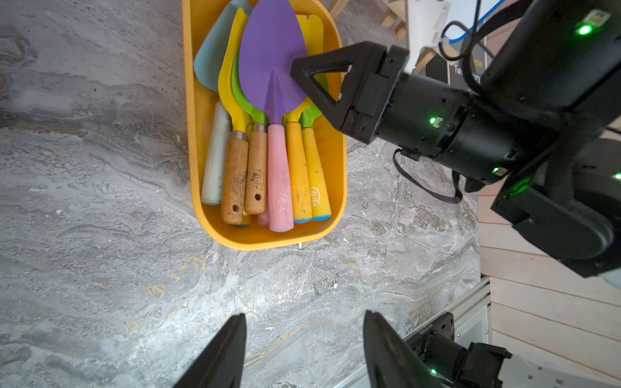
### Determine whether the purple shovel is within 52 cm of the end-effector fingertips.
Yes.

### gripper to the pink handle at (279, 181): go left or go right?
Left.

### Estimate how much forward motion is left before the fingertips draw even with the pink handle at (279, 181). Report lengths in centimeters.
14.0 cm.

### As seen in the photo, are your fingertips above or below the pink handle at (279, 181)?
Below.

